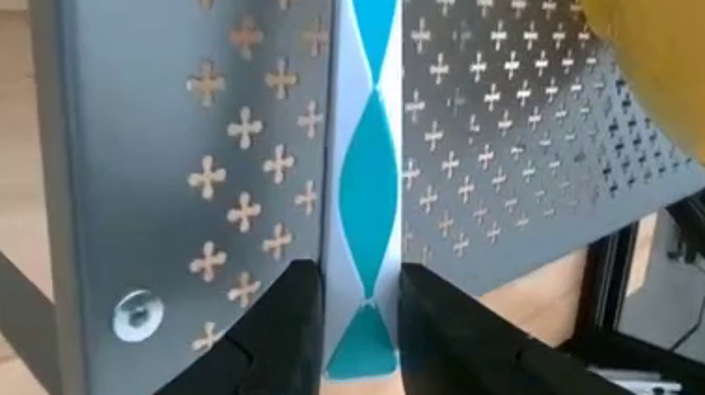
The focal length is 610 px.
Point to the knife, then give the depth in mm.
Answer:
[368,129], 102 mm

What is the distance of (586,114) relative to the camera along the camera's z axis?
0.665 ft

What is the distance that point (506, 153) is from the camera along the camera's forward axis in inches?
6.75

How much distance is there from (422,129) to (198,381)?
0.301ft

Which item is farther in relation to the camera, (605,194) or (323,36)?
(605,194)

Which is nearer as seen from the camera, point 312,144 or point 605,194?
point 312,144

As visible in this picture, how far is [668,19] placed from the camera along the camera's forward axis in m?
0.133

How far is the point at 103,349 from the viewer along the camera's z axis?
0.098 meters

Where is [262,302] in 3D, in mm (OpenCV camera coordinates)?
(-13, 15, 87)

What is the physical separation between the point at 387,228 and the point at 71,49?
5.7cm

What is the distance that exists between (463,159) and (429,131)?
1.7 cm

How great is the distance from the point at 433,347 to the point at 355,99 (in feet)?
0.139

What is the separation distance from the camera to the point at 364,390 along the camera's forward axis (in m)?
0.423

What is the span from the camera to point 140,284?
3.92 inches

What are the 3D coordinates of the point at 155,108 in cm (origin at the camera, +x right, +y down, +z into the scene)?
(-3.1, -1.4, 9.4)

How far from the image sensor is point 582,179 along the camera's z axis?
212 mm

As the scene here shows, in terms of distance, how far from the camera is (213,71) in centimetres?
9.9

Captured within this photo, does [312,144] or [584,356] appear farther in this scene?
[584,356]
